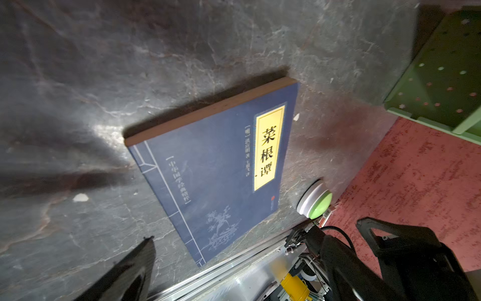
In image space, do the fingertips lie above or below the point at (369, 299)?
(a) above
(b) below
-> a
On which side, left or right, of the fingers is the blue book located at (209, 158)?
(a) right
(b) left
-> b
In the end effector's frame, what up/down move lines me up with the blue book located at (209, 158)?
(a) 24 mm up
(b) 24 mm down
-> a
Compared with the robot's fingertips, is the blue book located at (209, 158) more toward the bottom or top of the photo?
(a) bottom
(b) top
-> b
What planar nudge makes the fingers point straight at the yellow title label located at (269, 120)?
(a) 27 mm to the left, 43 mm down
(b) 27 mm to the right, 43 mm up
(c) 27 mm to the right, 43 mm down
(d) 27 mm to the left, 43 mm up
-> b
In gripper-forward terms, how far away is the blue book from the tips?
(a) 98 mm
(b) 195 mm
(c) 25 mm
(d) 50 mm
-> d
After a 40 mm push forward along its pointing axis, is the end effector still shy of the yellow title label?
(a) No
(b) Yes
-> b
